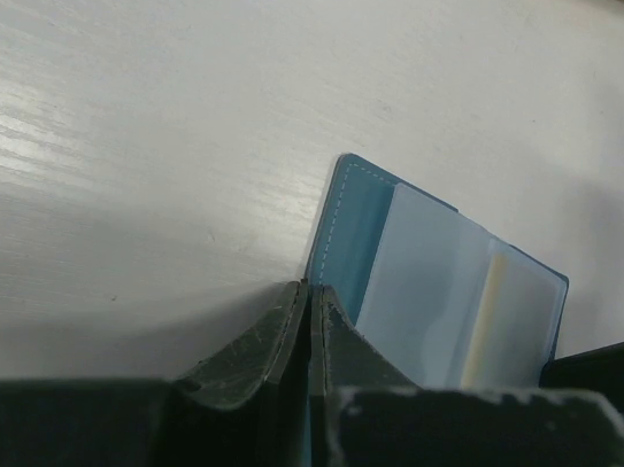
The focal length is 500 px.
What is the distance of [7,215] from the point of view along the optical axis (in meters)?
0.108

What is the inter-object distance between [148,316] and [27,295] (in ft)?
0.091

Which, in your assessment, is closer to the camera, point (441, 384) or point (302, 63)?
point (302, 63)

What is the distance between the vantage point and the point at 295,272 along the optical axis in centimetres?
15.3

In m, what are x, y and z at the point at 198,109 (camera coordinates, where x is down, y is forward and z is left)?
(-0.032, 0.132, 0.030)

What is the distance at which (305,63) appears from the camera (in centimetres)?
15.2

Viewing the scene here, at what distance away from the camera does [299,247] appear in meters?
0.153

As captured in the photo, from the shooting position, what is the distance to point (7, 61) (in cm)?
10.6

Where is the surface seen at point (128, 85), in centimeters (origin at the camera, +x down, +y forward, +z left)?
(-3.6, 12.1, 4.4)

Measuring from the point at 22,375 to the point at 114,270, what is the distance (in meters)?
0.030

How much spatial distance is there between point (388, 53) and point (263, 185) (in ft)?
0.227

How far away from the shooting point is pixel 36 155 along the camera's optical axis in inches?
4.34

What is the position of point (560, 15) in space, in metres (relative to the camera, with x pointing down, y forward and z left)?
(-0.108, 0.240, -0.122)

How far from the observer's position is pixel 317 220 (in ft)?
0.516

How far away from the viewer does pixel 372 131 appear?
17.0cm

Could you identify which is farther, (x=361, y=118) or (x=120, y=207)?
(x=361, y=118)

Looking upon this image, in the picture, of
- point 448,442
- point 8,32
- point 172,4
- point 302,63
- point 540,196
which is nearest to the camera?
point 448,442

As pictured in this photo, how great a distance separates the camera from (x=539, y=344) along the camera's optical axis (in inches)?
9.23

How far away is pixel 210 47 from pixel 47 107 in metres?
0.044

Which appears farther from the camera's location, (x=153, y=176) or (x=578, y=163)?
(x=578, y=163)

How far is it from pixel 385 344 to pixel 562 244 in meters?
0.134

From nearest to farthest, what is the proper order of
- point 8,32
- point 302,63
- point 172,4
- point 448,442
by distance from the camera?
point 448,442 → point 8,32 → point 172,4 → point 302,63

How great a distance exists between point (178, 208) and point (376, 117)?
0.252ft
